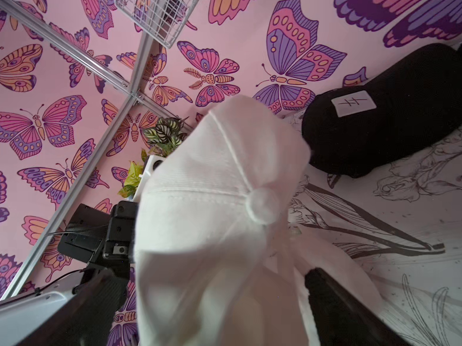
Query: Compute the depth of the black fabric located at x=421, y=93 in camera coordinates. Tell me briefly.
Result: Maybe 0.265 metres.
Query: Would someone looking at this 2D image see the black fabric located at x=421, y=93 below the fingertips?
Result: No.
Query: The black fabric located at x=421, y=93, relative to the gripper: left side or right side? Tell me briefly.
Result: Right, I think.
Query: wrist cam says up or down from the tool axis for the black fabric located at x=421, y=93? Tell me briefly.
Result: Up, as the camera sees it.
